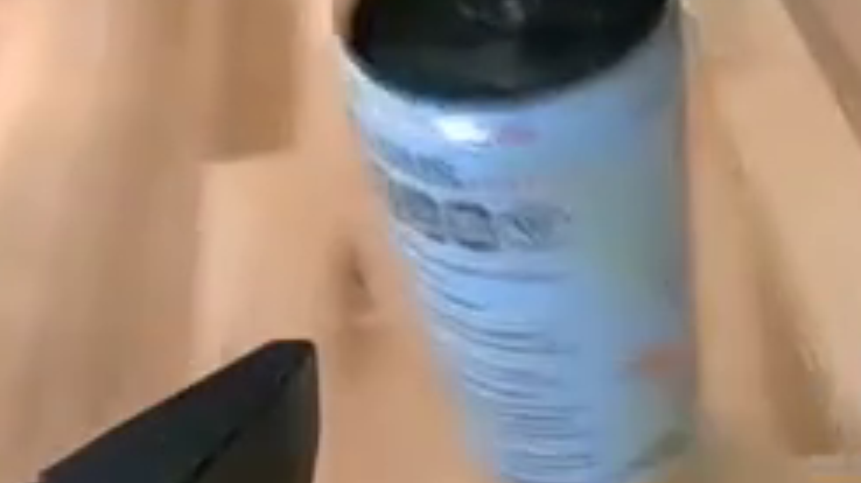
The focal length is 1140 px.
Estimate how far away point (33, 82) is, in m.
0.462
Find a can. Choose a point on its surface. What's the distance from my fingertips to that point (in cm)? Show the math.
Where the fingertips would meet: at (614, 398), depth ≈ 11.0 cm
Can: at (512, 26), depth ≈ 17.2 cm
Forward = object depth - fingertip depth = 17.2 - 11.0 = 6.2 cm
Right of the fingertips ≈ -1.0 cm
Down from the fingertips ≈ -4.5 cm
Total distance = sqrt(forward^2 + right^2 + down^2) = sqrt(6.2^2 + (-1.0)^2 + (-4.5)^2) = 7.7 cm
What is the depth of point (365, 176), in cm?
38.8
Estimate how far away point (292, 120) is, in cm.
41.7
